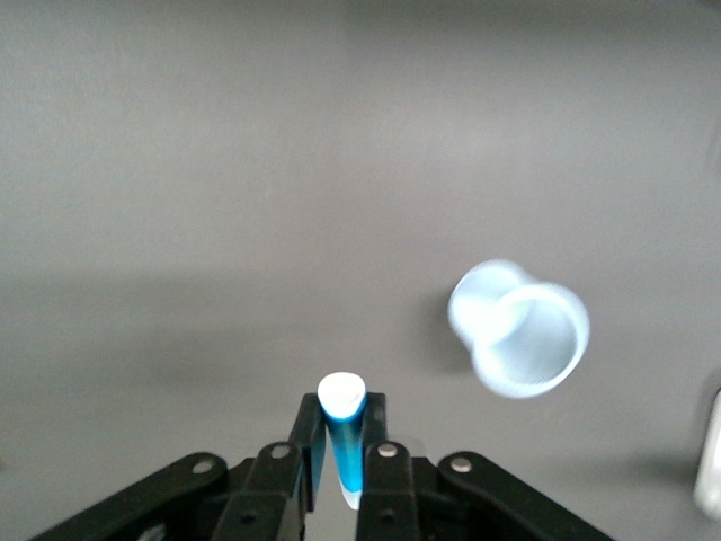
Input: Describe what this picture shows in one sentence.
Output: A black robot gripper holds a blue and white marker-like object above a plain grey surface, with a whitish cup nearby and part of a white object at the right edge.
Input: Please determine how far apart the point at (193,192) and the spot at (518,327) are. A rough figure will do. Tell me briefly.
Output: Roughly 33 cm.
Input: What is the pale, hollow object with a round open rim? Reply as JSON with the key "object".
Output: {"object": "cup"}
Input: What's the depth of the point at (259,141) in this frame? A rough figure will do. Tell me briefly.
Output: I'd estimate 39 cm.
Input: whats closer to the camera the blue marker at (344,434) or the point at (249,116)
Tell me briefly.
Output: That's the blue marker at (344,434).
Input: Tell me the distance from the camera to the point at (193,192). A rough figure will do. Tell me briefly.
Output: I'd say 39 cm.
